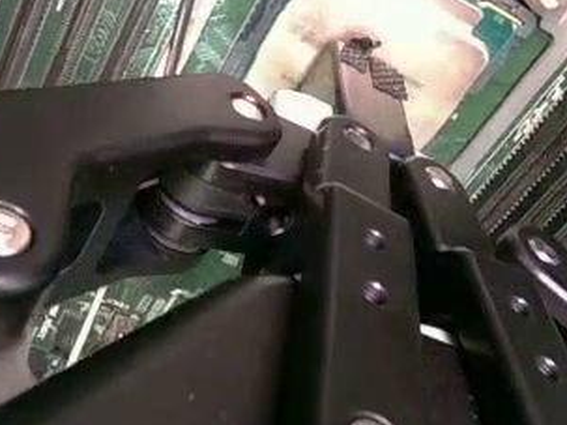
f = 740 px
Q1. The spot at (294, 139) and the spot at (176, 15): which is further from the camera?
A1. spot at (176, 15)

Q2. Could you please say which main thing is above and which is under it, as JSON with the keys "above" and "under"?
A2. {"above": "black mechanical gripper", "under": "green circuit board"}

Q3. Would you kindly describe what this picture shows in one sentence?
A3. A black robotic gripper with jointed fingers reaches over a green circuit board with a pale metallic plate and rows of long dark slots.

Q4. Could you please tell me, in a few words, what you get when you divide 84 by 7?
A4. It is 12.

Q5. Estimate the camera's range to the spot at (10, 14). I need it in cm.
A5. 15.1

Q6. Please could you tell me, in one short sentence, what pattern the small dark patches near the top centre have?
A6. They have a fine crosshatched, mesh-like pattern.

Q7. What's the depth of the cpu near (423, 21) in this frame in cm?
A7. 14.4

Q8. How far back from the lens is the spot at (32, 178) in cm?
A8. 8.0

